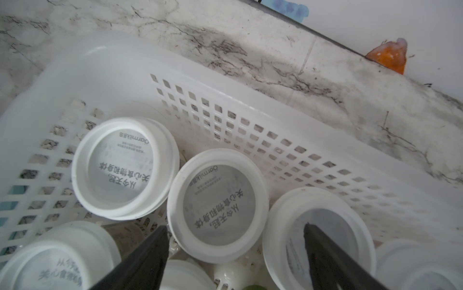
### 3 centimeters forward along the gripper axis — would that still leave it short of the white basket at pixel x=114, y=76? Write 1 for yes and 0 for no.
1

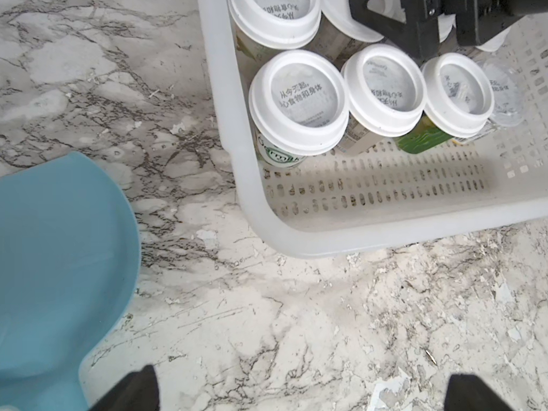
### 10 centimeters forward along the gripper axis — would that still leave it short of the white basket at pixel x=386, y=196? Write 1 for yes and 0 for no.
1

